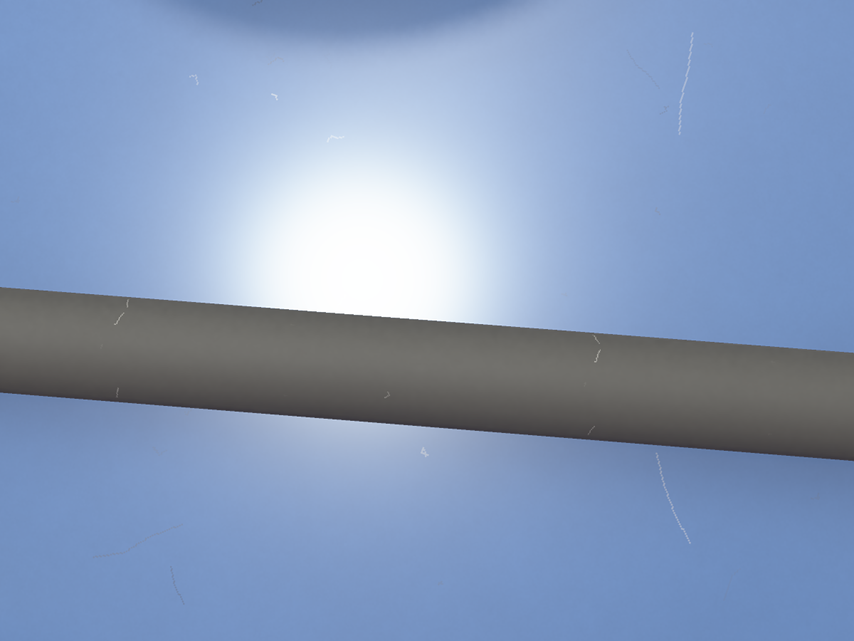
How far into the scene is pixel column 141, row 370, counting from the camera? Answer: 21.3 cm
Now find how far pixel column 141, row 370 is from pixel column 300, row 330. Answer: 3.7 cm
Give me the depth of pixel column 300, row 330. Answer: 21.4 cm
